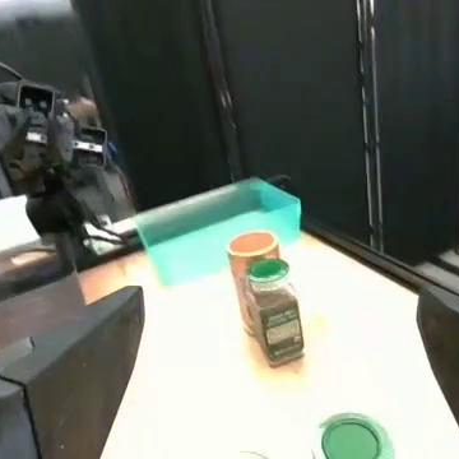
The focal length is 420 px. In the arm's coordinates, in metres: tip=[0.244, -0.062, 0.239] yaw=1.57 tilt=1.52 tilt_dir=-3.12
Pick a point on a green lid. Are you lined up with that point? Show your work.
Green lid: pixel (267, 269)
Going straight down, the gripper lands: below the picture
Error right in the picture ≈ -0.018 m
Error up in the picture ≈ 0.266 m
Picture right, in the arm's axes = (cos(yaw), sin(yaw)) = (cos(1.57), sin(1.57)) = (0.001, 1.000)
Picture up, in the arm's axes = (-sin(yaw), cos(yaw)) = (-1.000, 0.001)
Move = error right * picture right + error up * picture up = -0.018 * (0.001, 1.000) + 0.266 * (-1.000, 0.001) = (-0.266, -0.018) m
New position = tip + move = (0.244, -0.062) + (-0.266, -0.018) = (-0.022, -0.080) m
Length of the move = sqrt((-0.266)^2 + (-0.018)^2) = 0.267 m
Lined up (within 0.02 m)? 0.267 >= 0.02, so no
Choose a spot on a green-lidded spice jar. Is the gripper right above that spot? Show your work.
Green-lidded spice jar: pixel (274, 311)
Going straight down, the gripper lands: below the picture
Error right in the picture ≈ -0.019 m
Error up in the picture ≈ 0.249 m
Picture right, in the arm's axes = (cos(yaw), sin(yaw)) = (cos(1.57), sin(1.57)) = (0.001, 1.000)
Picture up, in the arm's axes = (-sin(yaw), cos(yaw)) = (-1.000, 0.001)
Move = error right * picture right + error up * picture up = -0.019 * (0.001, 1.000) + 0.249 * (-1.000, 0.001) = (-0.249, -0.019) m
New position = tip + move = (0.244, -0.062) + (-0.249, -0.019) = (-0.005, -0.081) m
Length of the move = sqrt((-0.249)^2 + (-0.019)^2) = 0.250 m
Lined up (within 0.02 m)? 0.250 >= 0.02, so no
